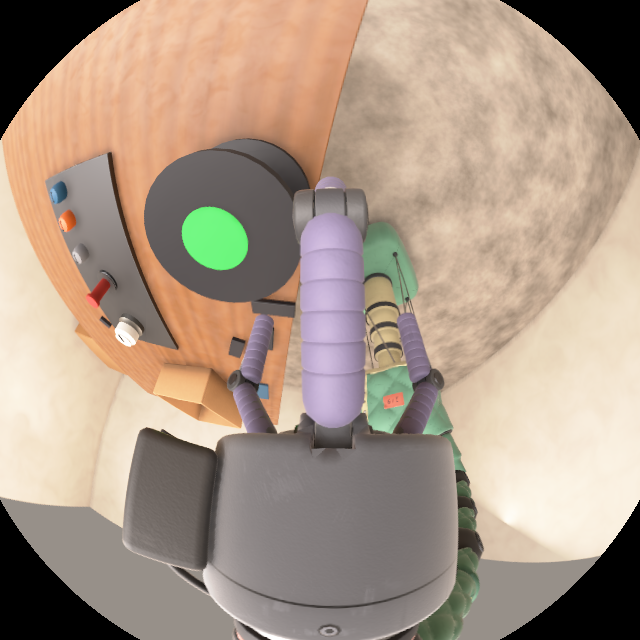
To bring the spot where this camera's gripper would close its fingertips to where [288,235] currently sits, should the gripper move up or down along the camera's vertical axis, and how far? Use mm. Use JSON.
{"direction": "up", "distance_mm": 58}

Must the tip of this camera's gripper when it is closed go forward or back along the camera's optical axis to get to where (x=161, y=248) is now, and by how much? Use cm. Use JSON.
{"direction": "forward", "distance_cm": 6.9}

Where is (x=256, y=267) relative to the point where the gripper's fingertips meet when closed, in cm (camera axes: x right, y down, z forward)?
(-7.6, -3.5, 9.2)

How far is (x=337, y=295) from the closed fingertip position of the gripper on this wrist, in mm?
92

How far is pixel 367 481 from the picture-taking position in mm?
33

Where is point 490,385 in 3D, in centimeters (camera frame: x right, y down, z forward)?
(209.0, 80.3, 206.7)

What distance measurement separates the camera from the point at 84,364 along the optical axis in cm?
151.2

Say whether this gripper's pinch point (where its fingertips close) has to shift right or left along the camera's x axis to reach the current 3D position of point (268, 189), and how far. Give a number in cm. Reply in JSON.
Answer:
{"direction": "left", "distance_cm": 5.1}

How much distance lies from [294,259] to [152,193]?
16.7 cm

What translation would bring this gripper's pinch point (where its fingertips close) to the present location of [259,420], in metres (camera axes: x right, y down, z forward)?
(-0.037, 0.068, -0.036)

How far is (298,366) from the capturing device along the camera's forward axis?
2.43 m

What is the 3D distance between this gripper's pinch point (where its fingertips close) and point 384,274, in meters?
1.08

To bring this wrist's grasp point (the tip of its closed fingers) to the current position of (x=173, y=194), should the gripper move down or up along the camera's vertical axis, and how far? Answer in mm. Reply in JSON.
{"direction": "up", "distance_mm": 98}

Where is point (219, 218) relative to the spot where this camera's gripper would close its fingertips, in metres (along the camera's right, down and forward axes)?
(-0.102, -0.074, 0.046)

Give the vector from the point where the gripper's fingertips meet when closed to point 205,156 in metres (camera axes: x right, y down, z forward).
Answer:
(-0.103, -0.114, -0.001)

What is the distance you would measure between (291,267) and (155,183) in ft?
0.56

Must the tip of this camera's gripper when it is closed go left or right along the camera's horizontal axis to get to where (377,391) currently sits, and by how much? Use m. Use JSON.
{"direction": "right", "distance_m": 0.174}

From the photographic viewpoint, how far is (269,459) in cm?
3.8

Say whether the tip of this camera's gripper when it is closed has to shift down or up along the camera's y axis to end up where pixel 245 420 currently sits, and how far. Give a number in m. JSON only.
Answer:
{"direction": "down", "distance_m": 0.070}

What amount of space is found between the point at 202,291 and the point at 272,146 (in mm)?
197
